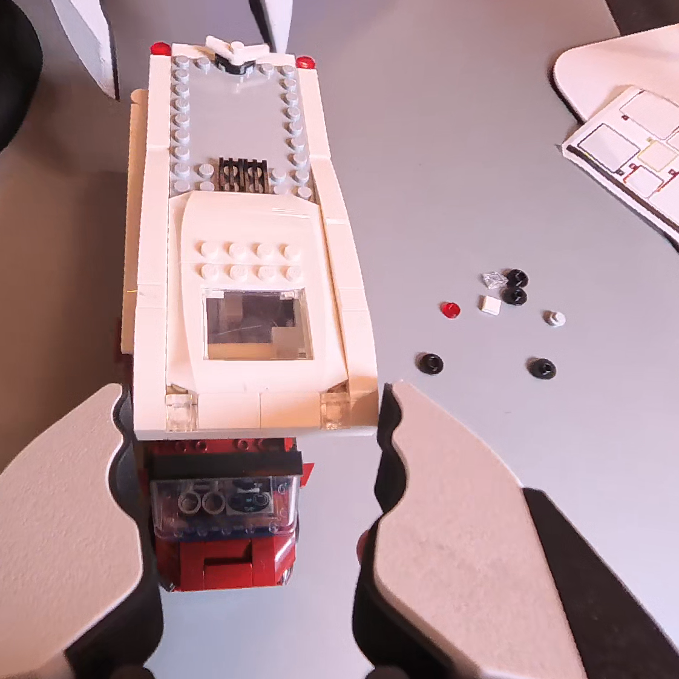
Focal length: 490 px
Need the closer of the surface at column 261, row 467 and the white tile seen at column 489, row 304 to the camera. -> the surface at column 261, row 467
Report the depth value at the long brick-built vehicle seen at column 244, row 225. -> around 6.1 inches
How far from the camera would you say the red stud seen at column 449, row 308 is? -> around 10.4 inches
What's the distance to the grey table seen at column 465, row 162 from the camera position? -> around 12.6 inches
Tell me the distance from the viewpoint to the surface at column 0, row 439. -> around 7.1 inches
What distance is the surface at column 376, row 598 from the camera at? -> around 2.6 inches
